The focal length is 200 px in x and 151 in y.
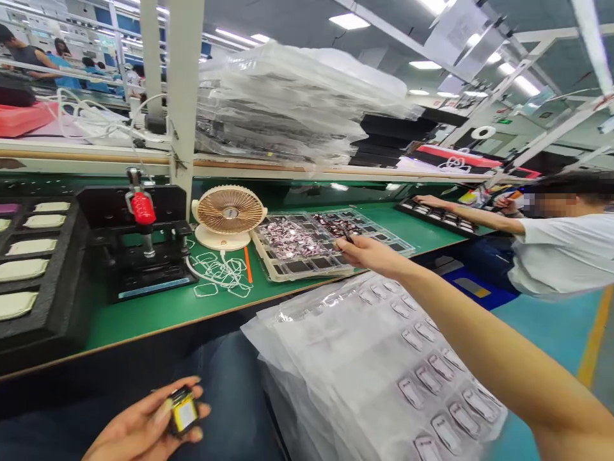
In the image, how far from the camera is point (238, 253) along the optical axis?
500 mm

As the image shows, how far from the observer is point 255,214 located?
458 millimetres

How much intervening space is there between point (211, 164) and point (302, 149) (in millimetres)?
219

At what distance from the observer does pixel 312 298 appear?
50.2cm

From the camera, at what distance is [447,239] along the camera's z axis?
1.067 meters

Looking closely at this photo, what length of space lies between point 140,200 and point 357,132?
0.495 m

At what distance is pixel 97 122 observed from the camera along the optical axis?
321mm

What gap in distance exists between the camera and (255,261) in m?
0.501

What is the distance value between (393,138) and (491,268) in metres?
1.304

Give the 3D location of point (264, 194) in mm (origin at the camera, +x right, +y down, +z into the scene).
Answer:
(-261, -292, 1216)

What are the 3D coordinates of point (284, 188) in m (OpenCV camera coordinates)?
(-0.145, -0.352, 1.282)

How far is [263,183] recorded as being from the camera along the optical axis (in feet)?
3.887

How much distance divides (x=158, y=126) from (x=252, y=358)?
0.725 meters

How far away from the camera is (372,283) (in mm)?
615

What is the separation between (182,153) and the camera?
0.324 metres

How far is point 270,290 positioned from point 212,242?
8.29 inches

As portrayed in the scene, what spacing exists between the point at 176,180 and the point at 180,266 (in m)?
0.239

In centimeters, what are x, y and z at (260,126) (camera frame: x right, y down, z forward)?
(-9.0, -27.4, 38.6)
